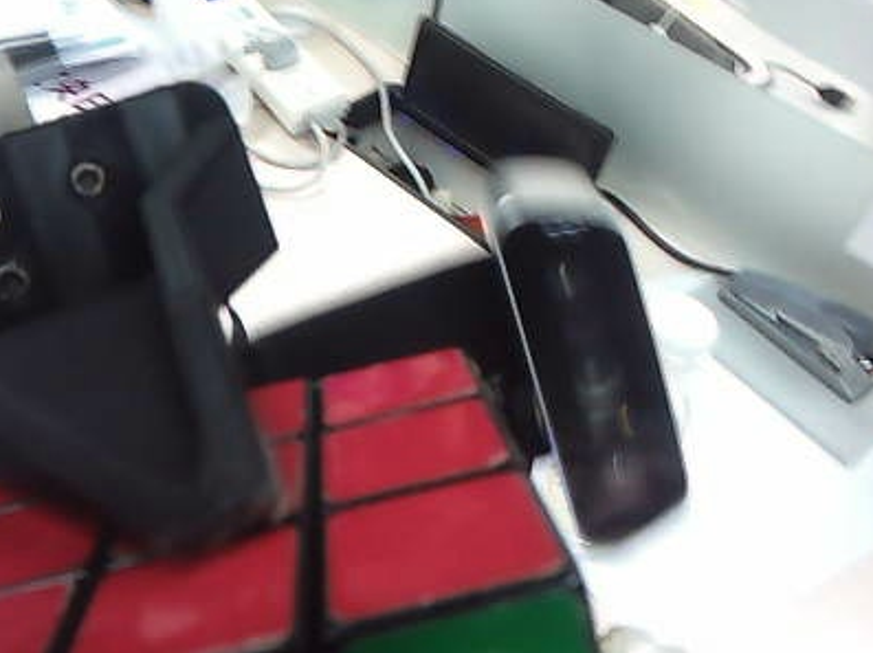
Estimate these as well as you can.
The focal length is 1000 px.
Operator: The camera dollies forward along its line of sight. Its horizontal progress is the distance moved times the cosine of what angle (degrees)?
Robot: 47 deg
